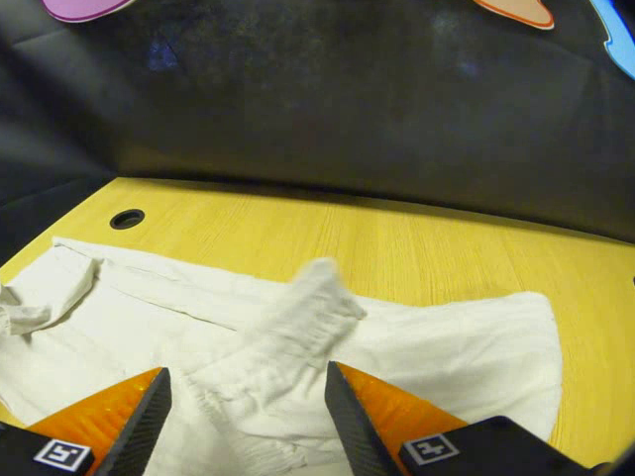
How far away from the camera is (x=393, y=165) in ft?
1.387

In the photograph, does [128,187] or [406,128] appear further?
[128,187]

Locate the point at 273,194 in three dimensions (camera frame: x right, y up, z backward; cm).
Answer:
(-6.7, 7.8, -49.5)

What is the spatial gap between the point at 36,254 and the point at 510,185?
2.364 ft

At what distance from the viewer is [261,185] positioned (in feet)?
1.684

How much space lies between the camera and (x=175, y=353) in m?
0.250

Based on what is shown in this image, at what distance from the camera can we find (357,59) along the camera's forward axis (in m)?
0.326

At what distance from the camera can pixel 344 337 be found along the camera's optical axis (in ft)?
0.890

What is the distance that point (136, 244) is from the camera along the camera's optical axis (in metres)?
0.376

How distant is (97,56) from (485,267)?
24.64 inches

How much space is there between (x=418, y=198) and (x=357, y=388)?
0.391 m

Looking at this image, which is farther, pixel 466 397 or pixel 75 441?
pixel 466 397

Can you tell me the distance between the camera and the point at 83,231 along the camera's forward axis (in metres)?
0.394

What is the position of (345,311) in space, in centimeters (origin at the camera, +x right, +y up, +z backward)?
(2.7, -7.6, -28.8)

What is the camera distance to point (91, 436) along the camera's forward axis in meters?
0.065

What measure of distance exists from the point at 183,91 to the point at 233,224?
0.224 m

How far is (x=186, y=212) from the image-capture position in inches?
17.51

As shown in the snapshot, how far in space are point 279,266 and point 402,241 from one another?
164mm

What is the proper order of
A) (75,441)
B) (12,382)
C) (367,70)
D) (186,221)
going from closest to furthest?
(75,441), (12,382), (367,70), (186,221)

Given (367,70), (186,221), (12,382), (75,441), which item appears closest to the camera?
(75,441)

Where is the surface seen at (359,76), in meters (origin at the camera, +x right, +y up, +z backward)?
(0.061, 0.219, -0.342)

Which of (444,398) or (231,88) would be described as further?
(231,88)

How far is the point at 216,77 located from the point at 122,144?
0.217 metres
